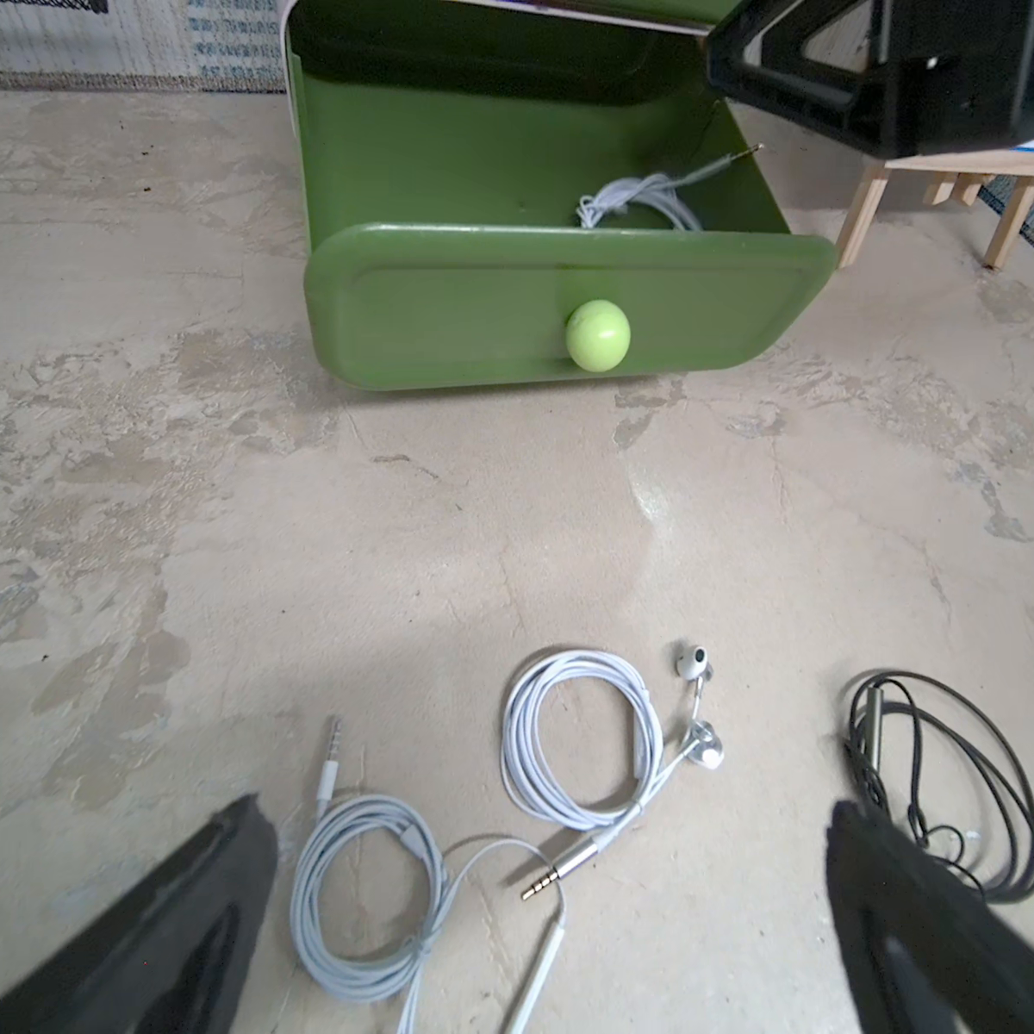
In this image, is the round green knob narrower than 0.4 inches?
No

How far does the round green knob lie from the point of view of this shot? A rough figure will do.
8 inches

